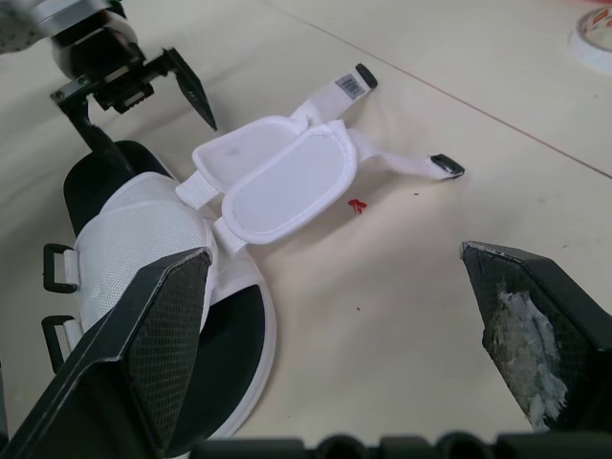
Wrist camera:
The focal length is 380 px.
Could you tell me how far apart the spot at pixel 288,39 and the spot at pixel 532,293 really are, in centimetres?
approx. 39.3cm
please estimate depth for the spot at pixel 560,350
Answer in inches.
approx. 2.5in
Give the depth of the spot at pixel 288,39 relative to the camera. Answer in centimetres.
approx. 39.4cm
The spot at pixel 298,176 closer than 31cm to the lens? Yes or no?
yes
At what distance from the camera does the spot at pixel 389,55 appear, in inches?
approx. 13.4in
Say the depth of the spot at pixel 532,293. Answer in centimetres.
approx. 7.1cm
